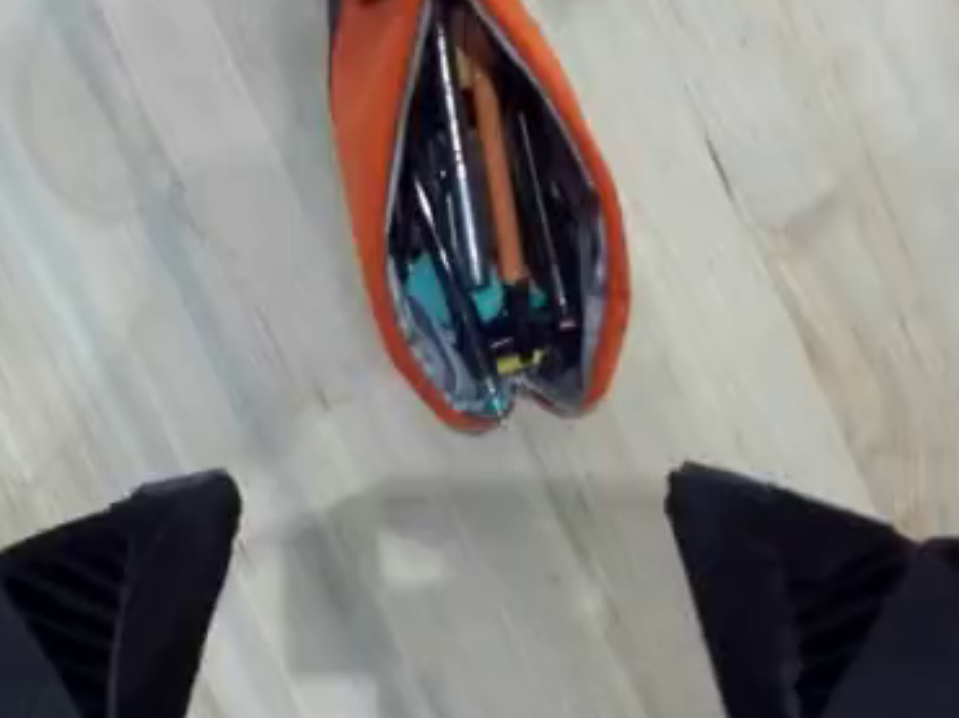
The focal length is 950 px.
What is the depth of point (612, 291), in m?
0.35
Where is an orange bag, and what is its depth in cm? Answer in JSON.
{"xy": [478, 185], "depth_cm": 39.9}
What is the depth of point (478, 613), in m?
0.44
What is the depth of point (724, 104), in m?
0.44
